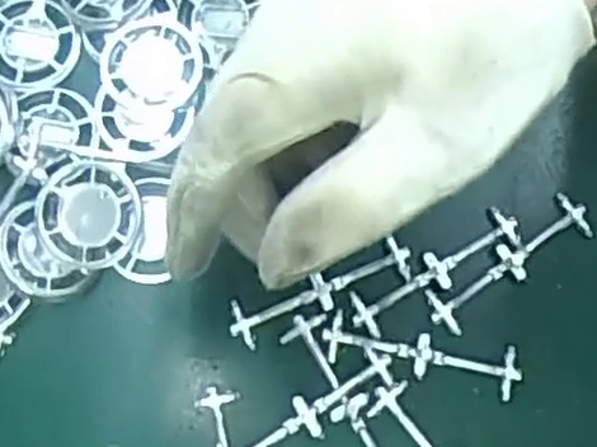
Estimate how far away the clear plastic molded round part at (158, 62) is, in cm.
32.5
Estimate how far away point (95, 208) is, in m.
0.300
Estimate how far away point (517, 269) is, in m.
0.311
